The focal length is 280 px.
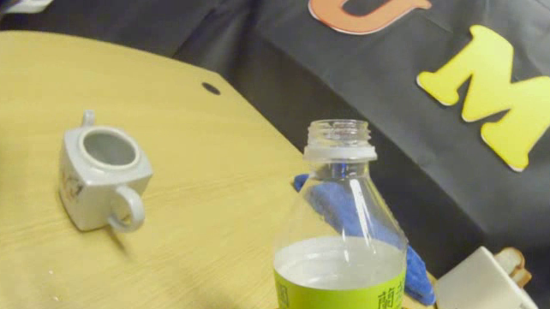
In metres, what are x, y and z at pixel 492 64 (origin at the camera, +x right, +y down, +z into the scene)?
(0.514, -0.290, 0.496)

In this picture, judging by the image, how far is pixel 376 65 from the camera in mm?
637

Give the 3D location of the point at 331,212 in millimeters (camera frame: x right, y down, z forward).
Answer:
(22, 25, 101)

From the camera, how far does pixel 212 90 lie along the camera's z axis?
736 millimetres

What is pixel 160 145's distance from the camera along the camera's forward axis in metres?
0.380

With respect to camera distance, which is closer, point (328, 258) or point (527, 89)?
point (328, 258)

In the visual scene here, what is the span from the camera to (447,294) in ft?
1.226

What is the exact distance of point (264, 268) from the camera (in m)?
0.280

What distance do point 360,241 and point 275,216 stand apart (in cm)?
31.1

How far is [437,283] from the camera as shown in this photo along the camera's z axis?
437 millimetres

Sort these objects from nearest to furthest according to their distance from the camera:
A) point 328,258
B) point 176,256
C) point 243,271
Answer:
1. point 328,258
2. point 176,256
3. point 243,271

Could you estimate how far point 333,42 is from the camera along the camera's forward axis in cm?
70.5

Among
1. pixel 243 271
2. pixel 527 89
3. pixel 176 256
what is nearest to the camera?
pixel 176 256

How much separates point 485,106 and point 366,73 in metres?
0.313

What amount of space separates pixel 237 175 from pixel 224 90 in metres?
0.443

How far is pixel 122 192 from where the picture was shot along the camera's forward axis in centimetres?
17.7

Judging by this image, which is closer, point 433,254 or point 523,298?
point 523,298

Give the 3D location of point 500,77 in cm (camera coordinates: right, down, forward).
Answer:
(53.0, -24.9, 48.4)

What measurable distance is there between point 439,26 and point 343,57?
0.945ft

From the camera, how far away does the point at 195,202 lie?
1.055 feet

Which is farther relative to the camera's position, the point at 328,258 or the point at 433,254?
the point at 433,254

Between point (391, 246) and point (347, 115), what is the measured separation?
1.943ft

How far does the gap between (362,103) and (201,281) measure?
22.55 inches
